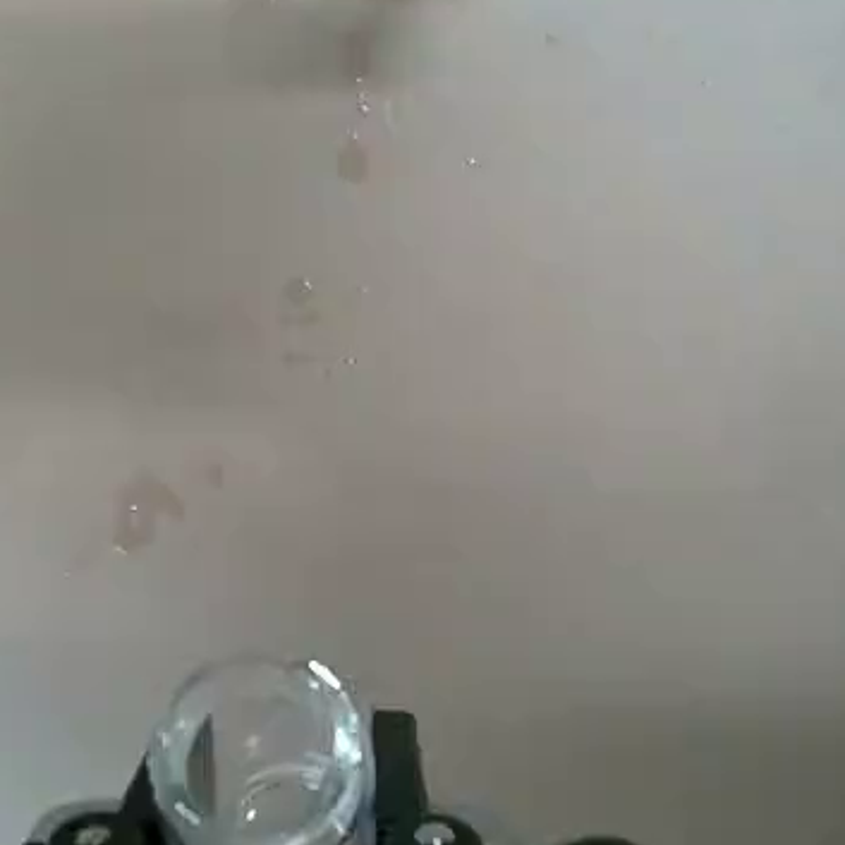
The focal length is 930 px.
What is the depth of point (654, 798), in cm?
30.8
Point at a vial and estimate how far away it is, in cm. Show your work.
Location: (259, 762)
Edges: (149, 774), (372, 774)
Apparent size = 372 - 149 = 223 px
Actual size ~ 3.0 cm
Distance = focal length * actual size / apparent size = 930 * 3.0 / 223 = 12.5 cm
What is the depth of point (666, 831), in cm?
30.6
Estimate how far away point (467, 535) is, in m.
0.331
